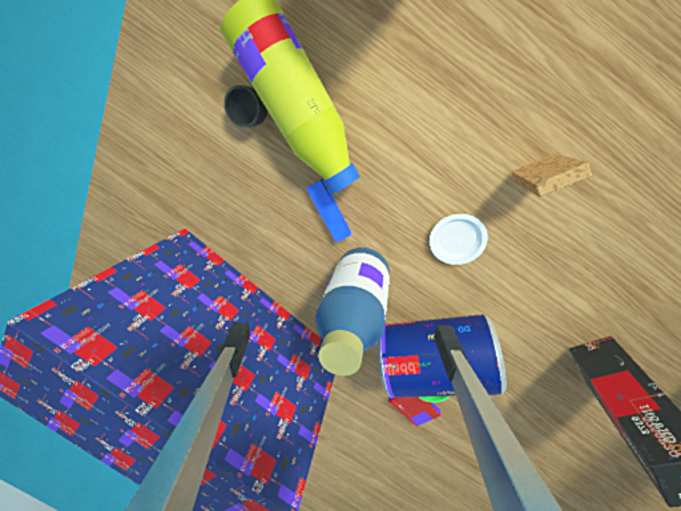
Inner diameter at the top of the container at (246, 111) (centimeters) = 3
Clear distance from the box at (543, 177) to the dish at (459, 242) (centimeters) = 4
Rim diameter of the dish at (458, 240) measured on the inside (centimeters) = 4
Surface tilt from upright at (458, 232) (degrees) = 90
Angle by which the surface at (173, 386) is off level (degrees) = 90
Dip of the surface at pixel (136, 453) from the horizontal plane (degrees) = 0
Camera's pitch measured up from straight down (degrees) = 28
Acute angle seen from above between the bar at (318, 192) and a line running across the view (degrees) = 62
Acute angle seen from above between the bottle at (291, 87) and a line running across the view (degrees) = 59
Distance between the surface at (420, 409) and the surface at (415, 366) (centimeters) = 14
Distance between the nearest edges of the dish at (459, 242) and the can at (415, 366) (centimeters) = 5
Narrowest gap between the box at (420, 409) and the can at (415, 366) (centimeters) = 4
